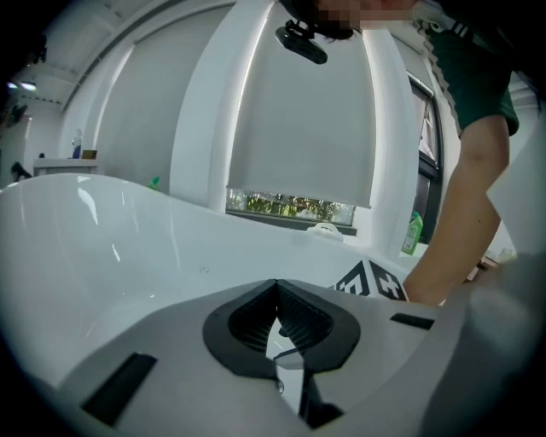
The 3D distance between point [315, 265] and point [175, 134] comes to 705 mm.
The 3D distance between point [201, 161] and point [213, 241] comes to 297 mm.
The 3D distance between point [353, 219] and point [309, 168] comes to 447 mm.
